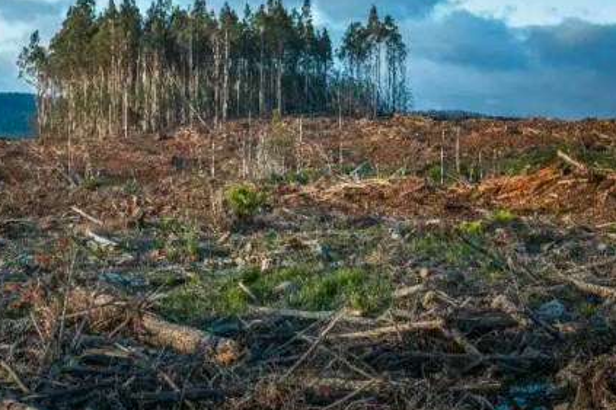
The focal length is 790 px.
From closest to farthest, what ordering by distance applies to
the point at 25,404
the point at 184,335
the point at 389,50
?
the point at 25,404, the point at 184,335, the point at 389,50

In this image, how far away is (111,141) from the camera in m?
36.0

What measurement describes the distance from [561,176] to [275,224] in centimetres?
580

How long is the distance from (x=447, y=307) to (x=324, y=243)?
441cm

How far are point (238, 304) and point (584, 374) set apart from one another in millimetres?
3328

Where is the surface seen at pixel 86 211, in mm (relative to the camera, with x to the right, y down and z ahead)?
(-4124, 117, 14429)

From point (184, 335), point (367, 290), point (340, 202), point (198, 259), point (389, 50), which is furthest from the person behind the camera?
point (389, 50)

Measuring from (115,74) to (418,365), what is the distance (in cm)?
5777

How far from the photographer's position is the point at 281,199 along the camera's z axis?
50.2 feet

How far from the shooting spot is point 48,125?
67060mm

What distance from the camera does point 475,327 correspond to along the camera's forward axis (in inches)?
253

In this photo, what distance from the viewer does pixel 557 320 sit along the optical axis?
671 centimetres

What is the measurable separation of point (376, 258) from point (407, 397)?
4.65m

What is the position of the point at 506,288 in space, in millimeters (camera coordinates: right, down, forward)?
(1841, 791, 7697)

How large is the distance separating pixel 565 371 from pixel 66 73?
66894 mm

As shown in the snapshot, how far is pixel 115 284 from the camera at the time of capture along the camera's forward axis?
820 centimetres

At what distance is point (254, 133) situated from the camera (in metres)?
34.5

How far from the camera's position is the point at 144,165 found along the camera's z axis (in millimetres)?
26818

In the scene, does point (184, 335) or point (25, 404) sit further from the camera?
point (184, 335)

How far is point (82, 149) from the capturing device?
100ft

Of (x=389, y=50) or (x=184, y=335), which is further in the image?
(x=389, y=50)

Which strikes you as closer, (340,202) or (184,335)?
(184,335)

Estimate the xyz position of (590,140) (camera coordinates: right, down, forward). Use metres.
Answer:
(7.76, -1.78, 23.15)
